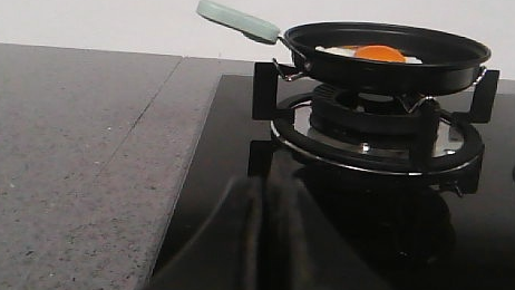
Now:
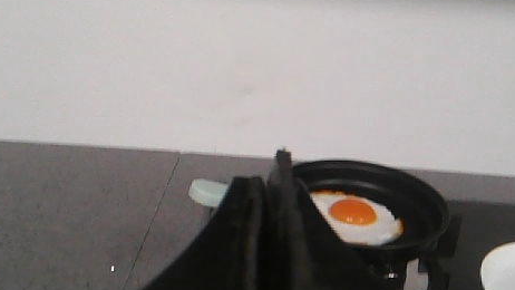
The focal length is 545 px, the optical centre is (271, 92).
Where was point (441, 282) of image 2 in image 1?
[479, 140]
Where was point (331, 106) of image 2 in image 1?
[345, 4]
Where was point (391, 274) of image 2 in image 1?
[429, 105]
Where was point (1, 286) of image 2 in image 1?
out of view
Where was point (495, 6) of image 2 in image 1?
out of view
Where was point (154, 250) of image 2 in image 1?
[155, 117]
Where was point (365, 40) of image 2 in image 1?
out of view
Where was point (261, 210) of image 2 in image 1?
on the gripper
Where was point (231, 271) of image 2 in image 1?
on the gripper
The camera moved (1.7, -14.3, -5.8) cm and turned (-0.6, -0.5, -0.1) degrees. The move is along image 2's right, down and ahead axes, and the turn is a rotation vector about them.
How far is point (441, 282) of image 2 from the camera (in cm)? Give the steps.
In image 1: (479, 140)
Lens distortion: small
Corrected for the turn = (479, 140) rotated by (0.6, 0.5, 0.1) degrees = (484, 135)
Disparity in y = 135 - 282 = -147 px
Pixels from centre = 135 - 92 = 43 px
Depth = (focal length * move down - pixels from centre * move ahead) / disparity = (545 * (-14.3) - 43 * (-5.8)) / (-147) = (-7793.5 - (-249.4)) / (-147) = -7544.1 / (-147) = 51.3 cm
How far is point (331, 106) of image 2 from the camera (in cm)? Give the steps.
In image 1: (345, 4)
Lens distortion: small
Corrected for the turn = (345, 4) rotated by (0.6, 0.5, 0.1) degrees = (350, -2)
Disparity in y = -2 - 106 = -108 px
Pixels from centre = -2 - 92 = -94 px
Depth = (focal length * move down - pixels from centre * move ahead) / disparity = (545 * (-14.3) - (-94) * (-5.8)) / (-108) = (-7793.5 - 545.2) / (-108) = -8338.7 / (-108) = 77.2 cm
